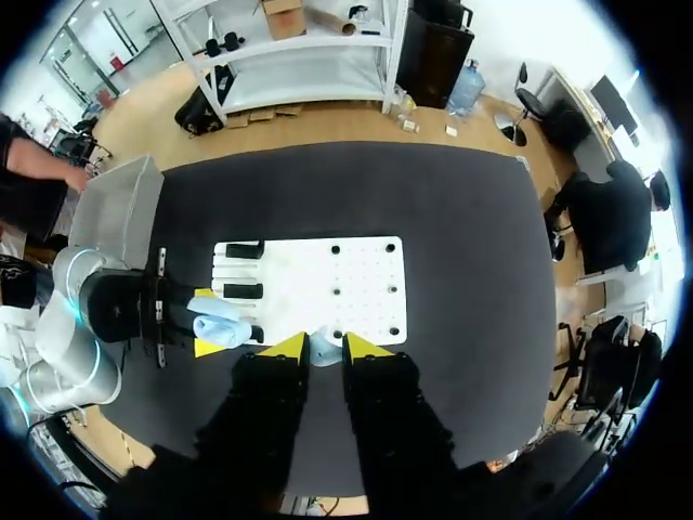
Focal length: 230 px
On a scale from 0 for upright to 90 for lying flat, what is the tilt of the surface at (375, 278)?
90 deg
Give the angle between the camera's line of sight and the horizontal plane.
79 deg
